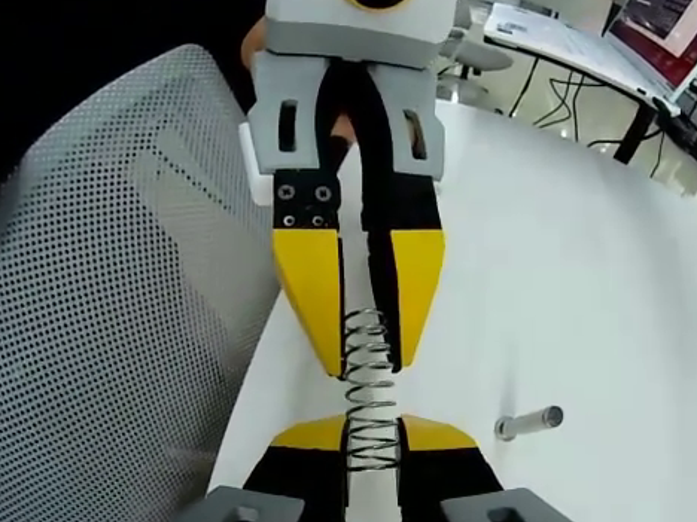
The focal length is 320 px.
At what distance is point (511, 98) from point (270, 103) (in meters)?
2.63

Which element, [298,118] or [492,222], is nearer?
[298,118]

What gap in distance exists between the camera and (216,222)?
20.9 cm

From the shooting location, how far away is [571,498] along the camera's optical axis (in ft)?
0.41

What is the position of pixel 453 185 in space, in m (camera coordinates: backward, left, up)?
(-0.290, -0.101, 0.075)

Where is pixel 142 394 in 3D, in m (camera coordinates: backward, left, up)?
(-0.152, 0.129, -0.080)

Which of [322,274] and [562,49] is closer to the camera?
[322,274]

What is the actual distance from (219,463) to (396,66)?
0.783 feet

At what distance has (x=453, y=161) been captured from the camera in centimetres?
31.2

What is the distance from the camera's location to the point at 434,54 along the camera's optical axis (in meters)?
0.12

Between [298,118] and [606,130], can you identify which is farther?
[606,130]

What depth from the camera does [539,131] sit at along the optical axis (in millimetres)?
370

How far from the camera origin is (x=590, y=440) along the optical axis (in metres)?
0.15

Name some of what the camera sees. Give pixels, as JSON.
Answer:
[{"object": "spring", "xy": [370, 384]}]

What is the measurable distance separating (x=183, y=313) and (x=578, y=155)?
499 mm

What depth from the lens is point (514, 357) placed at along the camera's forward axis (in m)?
0.19

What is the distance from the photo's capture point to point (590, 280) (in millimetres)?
225

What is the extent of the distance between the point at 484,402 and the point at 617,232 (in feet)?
0.87
